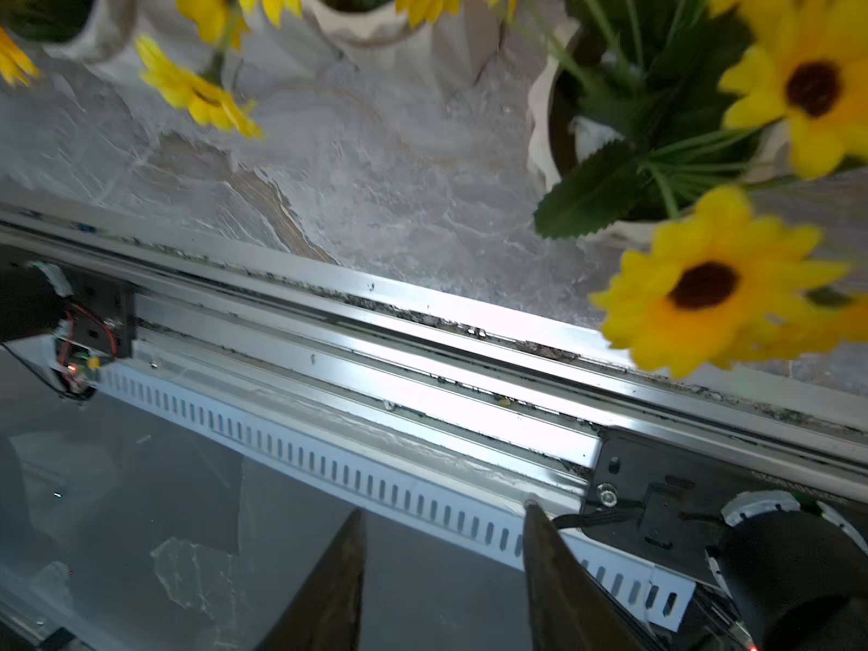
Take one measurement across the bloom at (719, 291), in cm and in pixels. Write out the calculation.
Actual size ≈ 2.6 cm
Endpoints: (671, 221), (747, 332)
Size in pixels = √((747 − 671)² + (332 − 221)²) = 135 px
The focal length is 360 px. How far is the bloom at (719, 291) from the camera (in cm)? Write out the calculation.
Depth = focal length × actual size ÷ size in pixels = 360 × 2.6 ÷ 135 = 6.9 cm
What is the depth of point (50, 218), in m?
0.347
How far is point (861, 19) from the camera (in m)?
0.073
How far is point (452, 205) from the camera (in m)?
0.230
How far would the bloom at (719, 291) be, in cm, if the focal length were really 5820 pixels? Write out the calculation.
Depth = focal length × actual size ÷ size in pixels = 5820 × 2.6 ÷ 135 = 112.1 cm
